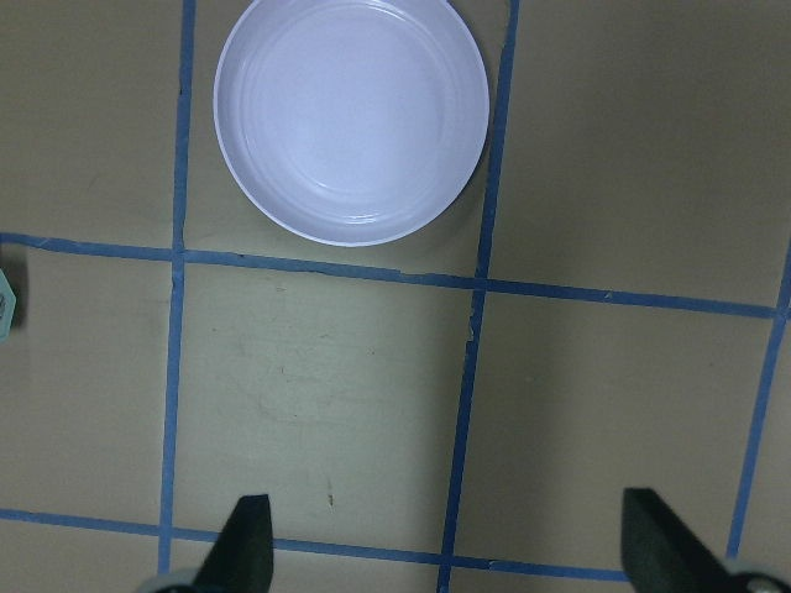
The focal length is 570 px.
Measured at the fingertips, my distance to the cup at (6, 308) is 442 mm.
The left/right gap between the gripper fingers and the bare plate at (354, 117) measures 47 mm to the left.
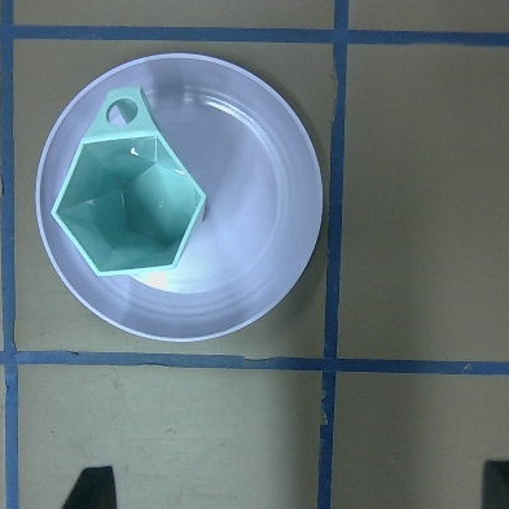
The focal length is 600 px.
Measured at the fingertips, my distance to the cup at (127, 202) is 315 mm.
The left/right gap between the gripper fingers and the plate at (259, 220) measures 4 mm to the left.
